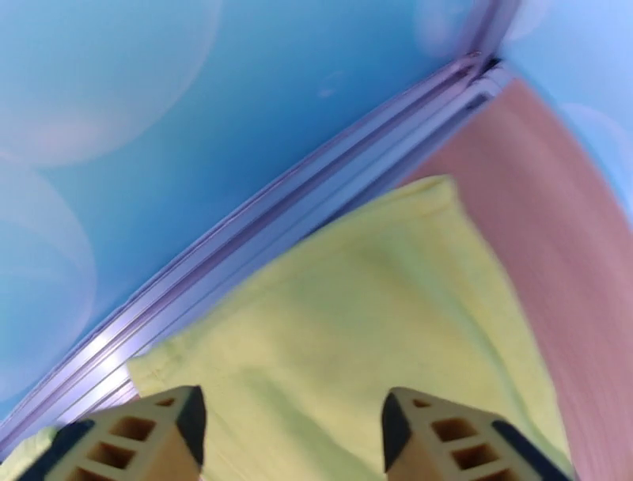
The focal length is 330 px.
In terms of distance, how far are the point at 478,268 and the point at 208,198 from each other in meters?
0.16

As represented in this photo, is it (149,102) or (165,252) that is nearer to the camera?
(149,102)

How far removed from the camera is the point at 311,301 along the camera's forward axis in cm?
17.1

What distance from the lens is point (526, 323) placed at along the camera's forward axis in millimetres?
154

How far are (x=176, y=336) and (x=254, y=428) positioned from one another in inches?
2.73

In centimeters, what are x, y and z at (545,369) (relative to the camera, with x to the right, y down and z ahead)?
(15.1, 7.6, 14.4)

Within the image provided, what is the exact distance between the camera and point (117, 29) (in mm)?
79

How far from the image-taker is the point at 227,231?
200 millimetres

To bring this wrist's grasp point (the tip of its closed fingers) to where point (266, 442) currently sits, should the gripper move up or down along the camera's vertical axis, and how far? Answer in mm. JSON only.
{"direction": "down", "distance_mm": 57}

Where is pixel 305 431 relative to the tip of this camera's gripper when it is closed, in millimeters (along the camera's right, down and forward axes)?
(2, 49, 62)

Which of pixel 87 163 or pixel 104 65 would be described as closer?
pixel 104 65

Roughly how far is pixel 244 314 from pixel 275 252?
4.0 centimetres

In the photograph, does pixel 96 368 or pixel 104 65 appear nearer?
pixel 104 65

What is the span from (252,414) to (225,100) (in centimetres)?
15.6

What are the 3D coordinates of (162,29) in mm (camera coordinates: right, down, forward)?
(-48, -75, 91)

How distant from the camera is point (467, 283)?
0.17 metres

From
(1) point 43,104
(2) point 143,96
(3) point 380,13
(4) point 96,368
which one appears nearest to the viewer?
(1) point 43,104

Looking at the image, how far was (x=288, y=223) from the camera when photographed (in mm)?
196

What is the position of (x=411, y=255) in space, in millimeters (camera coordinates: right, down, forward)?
(62, 7, 172)

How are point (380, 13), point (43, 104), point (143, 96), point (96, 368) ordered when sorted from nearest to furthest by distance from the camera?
point (43, 104), point (143, 96), point (380, 13), point (96, 368)

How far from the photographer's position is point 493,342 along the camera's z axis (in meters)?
0.15

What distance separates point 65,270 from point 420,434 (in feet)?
0.58

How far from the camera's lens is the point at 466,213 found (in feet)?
0.57

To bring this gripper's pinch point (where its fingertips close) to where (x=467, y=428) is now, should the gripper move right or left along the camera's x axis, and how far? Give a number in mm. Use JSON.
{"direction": "right", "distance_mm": 40}

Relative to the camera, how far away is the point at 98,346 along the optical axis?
0.613 feet

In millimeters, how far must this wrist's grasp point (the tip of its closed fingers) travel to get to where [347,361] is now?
75

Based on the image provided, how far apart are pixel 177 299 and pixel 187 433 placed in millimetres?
124
